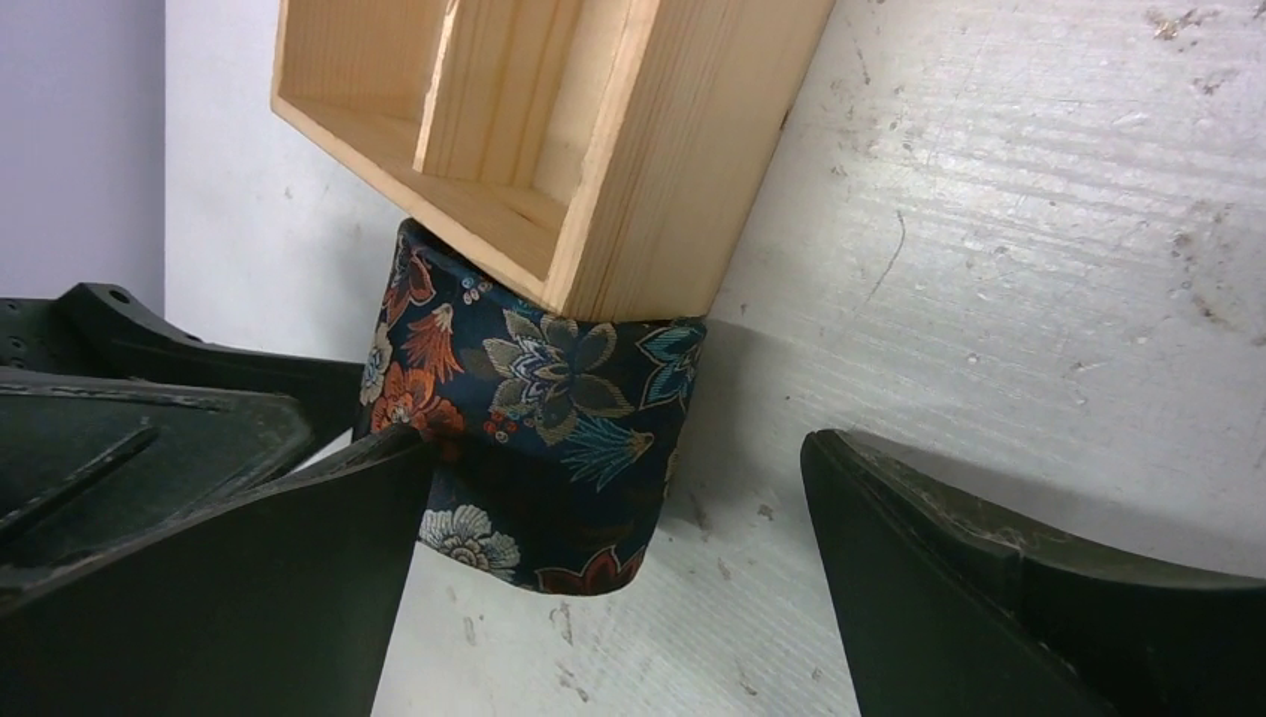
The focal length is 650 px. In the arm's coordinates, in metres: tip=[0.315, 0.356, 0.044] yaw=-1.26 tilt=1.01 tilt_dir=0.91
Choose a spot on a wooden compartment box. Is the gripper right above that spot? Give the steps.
Wooden compartment box: at (560, 126)
Going straight down, the gripper lands at: (615, 437)
Gap right in the picture ≈ -0.051 m
Gap up in the picture ≈ 0.084 m
Picture right, in the arm's axes = (cos(yaw), sin(yaw)) = (cos(-1.26), sin(-1.26)) = (0.306, -0.952)
Picture up, in the arm's axes = (-sin(yaw), cos(yaw)) = (0.952, 0.306)
Move = gap right · picture right + gap up · picture up = -0.051 · (0.306, -0.952) + 0.084 · (0.952, 0.306) = (0.064, 0.074) m
Goal = tip + move = (0.315, 0.356) + (0.064, 0.074) = (0.379, 0.430) m
Length of the move = √(0.064² + 0.074²) = 0.098 m
Lined up (within 0.02 m)? 0.098 ≥ 0.02, so no
